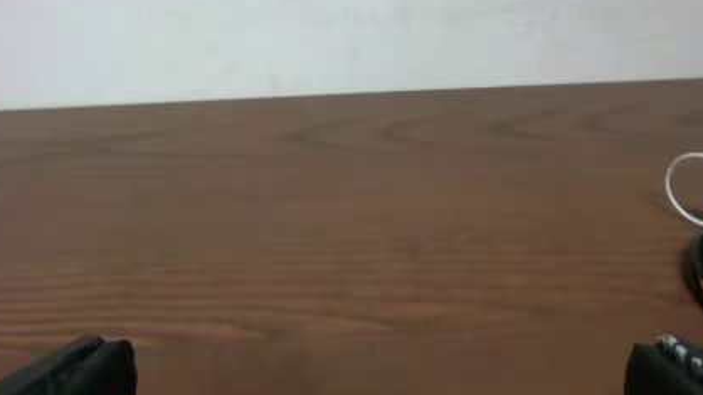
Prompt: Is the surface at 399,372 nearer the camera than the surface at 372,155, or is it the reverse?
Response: The surface at 399,372.

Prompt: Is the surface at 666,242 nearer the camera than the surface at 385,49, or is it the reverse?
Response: The surface at 666,242.

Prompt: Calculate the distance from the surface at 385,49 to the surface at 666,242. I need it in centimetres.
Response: ~34.1 cm.

